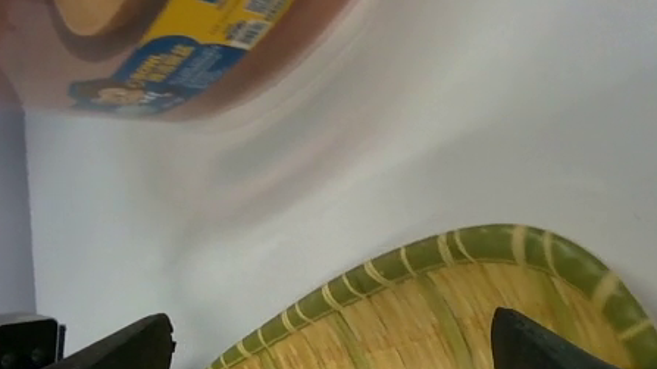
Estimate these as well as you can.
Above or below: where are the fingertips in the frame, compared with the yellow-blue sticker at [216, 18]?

below

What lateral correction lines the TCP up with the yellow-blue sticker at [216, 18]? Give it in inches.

2.0 inches left

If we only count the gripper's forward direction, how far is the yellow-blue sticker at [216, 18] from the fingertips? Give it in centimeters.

15.7 centimeters

